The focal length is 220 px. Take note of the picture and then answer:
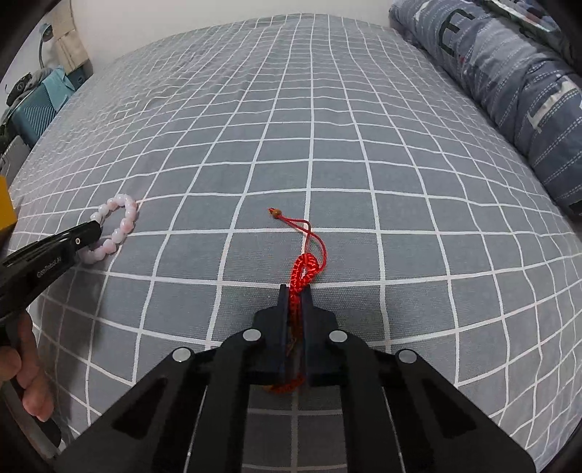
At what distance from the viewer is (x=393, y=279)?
4.94 inches

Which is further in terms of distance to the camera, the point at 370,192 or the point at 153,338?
the point at 370,192

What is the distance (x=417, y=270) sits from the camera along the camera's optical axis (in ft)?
0.420

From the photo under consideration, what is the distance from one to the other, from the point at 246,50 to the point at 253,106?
0.345m

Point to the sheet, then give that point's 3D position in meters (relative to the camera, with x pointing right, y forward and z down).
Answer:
(327,127), at (0.032, 0.218, -0.117)

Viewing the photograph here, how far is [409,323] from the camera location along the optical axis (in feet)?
0.364

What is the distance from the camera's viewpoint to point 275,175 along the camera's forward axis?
0.577ft

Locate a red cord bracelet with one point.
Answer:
(307,267)

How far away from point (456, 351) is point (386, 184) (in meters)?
0.136

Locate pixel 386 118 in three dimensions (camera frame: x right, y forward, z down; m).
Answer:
(0.110, 0.234, -0.147)

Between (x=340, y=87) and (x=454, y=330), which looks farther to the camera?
(x=340, y=87)

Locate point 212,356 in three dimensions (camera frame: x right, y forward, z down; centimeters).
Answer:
(-3.2, 7.0, 4.4)

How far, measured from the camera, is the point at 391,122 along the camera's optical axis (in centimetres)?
23.0

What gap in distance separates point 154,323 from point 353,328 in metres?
0.118

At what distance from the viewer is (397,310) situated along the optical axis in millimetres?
115

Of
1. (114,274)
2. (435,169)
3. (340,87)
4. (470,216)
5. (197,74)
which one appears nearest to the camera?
(114,274)

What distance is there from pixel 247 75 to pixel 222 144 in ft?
0.760

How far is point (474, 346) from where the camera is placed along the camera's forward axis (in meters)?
0.097

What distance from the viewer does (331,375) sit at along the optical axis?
6.5 cm
